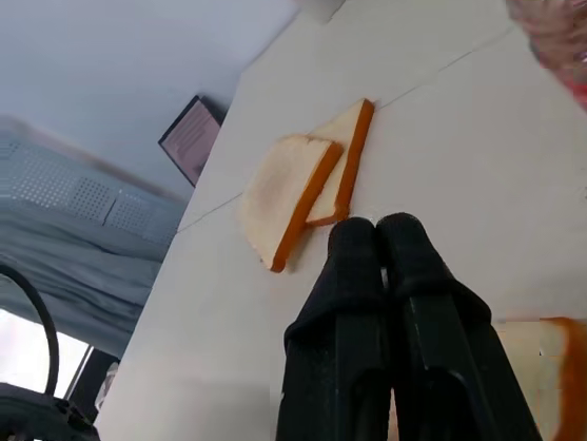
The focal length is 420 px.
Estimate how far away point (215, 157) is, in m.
0.745
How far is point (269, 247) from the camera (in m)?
0.331
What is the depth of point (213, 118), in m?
1.028
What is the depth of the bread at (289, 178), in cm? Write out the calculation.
True size ≈ 10.7 cm
Opposite edges: (254, 248), (311, 136)
Size in pixels = √((311 − 254)² + (248 − 136)²) = 126 px
Distance = focal length × true size ÷ size in pixels = 420 × 10.7 ÷ 126 = 35.7 cm
